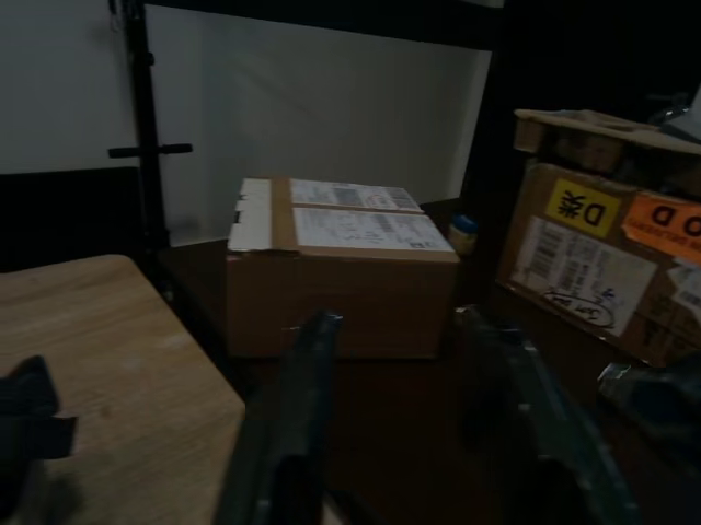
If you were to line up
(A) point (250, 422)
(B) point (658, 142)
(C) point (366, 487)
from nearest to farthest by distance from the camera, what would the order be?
1. (A) point (250, 422)
2. (C) point (366, 487)
3. (B) point (658, 142)

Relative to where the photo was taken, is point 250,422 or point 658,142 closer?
point 250,422

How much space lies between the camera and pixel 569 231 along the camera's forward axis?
0.548 meters

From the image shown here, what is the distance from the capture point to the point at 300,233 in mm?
422

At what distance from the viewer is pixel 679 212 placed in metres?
0.465

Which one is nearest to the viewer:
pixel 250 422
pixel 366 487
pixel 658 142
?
pixel 250 422

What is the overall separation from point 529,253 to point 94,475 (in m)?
0.521

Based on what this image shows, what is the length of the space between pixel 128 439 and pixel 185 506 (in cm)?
7.4

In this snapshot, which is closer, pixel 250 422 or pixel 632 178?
pixel 250 422

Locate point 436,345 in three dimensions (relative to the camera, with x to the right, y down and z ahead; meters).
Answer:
(0.077, 0.090, 0.450)

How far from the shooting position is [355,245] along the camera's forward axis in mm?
411

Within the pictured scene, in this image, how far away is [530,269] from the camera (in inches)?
23.33

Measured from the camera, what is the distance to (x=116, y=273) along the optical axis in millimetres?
508

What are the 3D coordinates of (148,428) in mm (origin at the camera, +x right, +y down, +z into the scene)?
(-155, 126, 322)

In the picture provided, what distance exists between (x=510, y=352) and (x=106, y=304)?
0.474m

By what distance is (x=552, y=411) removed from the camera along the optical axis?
0.069 meters

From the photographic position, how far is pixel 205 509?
272 mm

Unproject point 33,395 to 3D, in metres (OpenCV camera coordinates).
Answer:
(-0.170, 0.073, 0.228)

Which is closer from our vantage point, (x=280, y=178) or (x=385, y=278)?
(x=385, y=278)

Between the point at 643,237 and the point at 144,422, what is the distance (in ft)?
1.710

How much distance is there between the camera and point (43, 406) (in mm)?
231

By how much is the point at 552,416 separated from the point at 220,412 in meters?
0.321

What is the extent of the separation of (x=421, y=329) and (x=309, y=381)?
37.3cm
